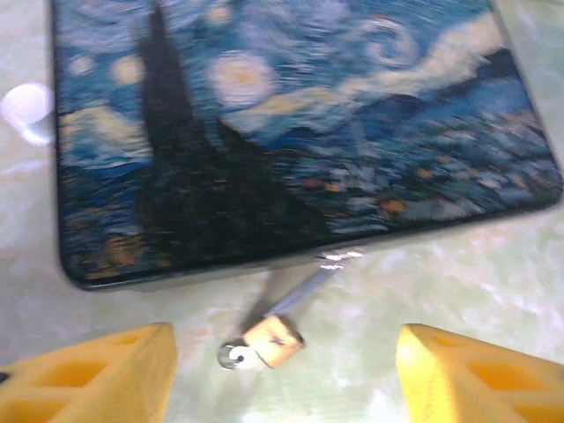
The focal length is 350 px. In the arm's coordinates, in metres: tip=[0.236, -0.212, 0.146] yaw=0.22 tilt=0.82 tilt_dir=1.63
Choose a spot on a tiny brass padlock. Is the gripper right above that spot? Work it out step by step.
Tiny brass padlock: at (273, 342)
Where the gripper would land: (251, 318)
Error right in the picture: about 0.012 m
Error up in the picture: about -0.014 m
Picture right, in the arm's axes = (cos(yaw), sin(yaw)) = (cos(0.22), sin(0.22)) = (0.976, 0.218)
Picture up, in the arm's axes = (-sin(yaw), cos(yaw)) = (-0.218, 0.976)
Move = error right * picture right + error up * picture up = 0.012 * (0.976, 0.218) + (-0.014) * (-0.218, 0.976) = (0.015, -0.011) m
Target = tip + move = (0.236, -0.212) + (0.015, -0.011) = (0.251, -0.223) m
Distance to move = sqrt(0.015^2 + (-0.011)^2) = 0.019 m
Lined up (within 0.02 m)? 0.019 < 0.02, so yes
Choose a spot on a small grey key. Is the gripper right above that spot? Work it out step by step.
Small grey key: at (235, 356)
Where the gripper would land: (251, 318)
Error right in the picture: about -0.008 m
Error up in the picture: about -0.024 m
Picture right, in the arm's axes = (cos(yaw), sin(yaw)) = (cos(0.22), sin(0.22)) = (0.976, 0.218)
Picture up, in the arm's axes = (-sin(yaw), cos(yaw)) = (-0.218, 0.976)
Move = error right * picture right + error up * picture up = -0.008 * (0.976, 0.218) + (-0.024) * (-0.218, 0.976) = (-0.003, -0.025) m
Target = tip + move = (0.236, -0.212) + (-0.003, -0.025) = (0.233, -0.237) m
Distance to move = sqrt((-0.003)^2 + (-0.025)^2) = 0.025 m
Lined up (within 0.02 m)? 0.025 >= 0.02, so no
